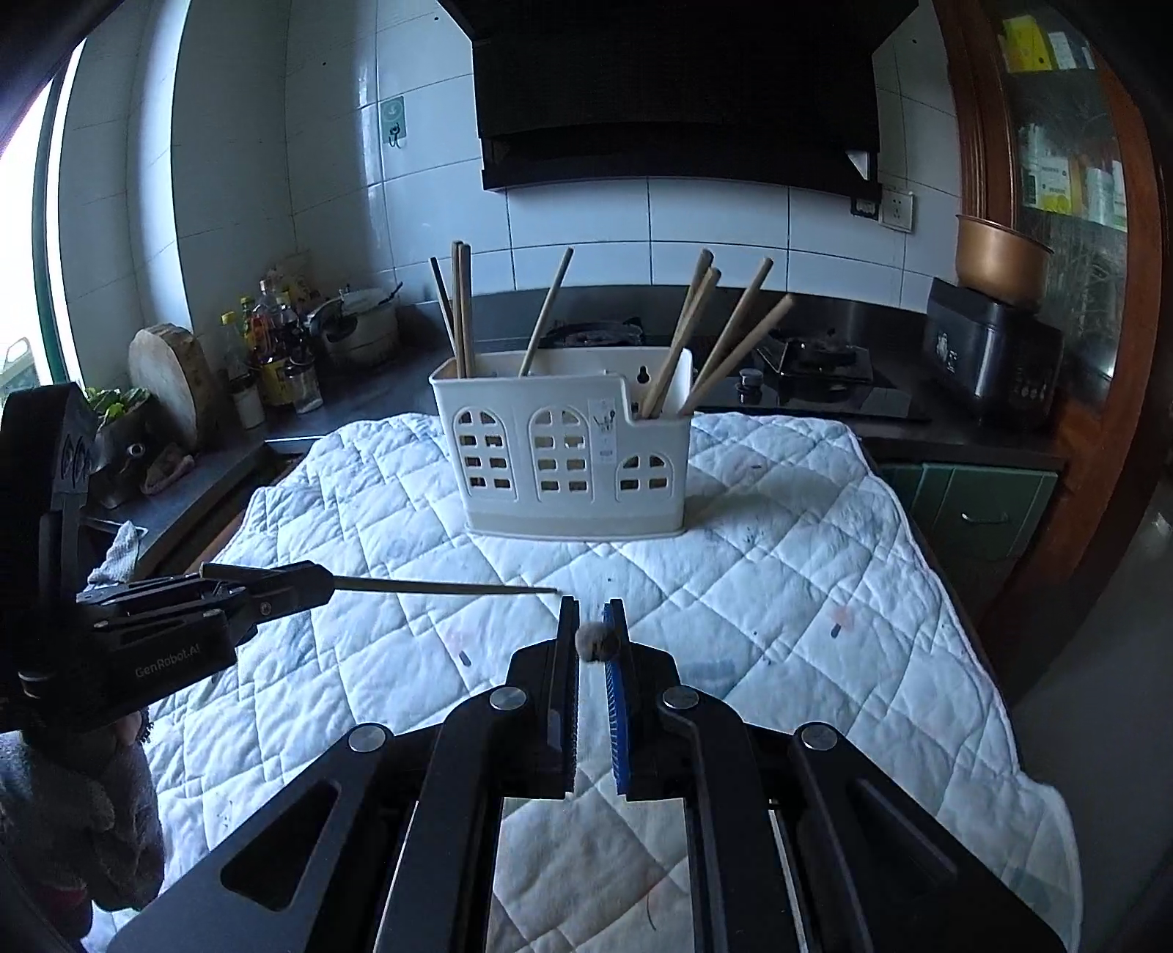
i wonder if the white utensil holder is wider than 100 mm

Yes

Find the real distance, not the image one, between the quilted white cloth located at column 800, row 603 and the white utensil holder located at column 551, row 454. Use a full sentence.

The distance from the quilted white cloth located at column 800, row 603 to the white utensil holder located at column 551, row 454 is 214 mm.

